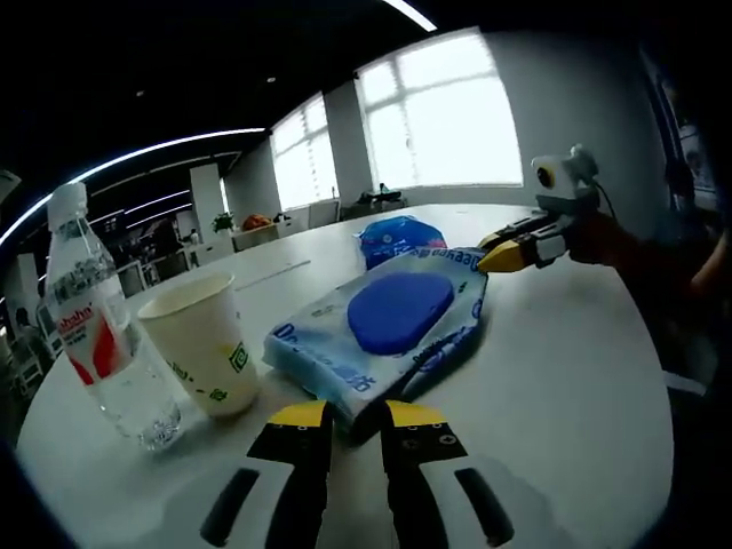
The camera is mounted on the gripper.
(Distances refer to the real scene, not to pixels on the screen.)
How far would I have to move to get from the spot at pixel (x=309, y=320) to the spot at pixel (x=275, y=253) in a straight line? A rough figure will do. 0.62 m.
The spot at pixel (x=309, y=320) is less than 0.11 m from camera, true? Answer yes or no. No.
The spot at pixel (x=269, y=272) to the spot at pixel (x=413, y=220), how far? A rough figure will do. 0.32 m.
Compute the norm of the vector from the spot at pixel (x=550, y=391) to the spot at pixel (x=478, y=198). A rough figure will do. 2.47 m.
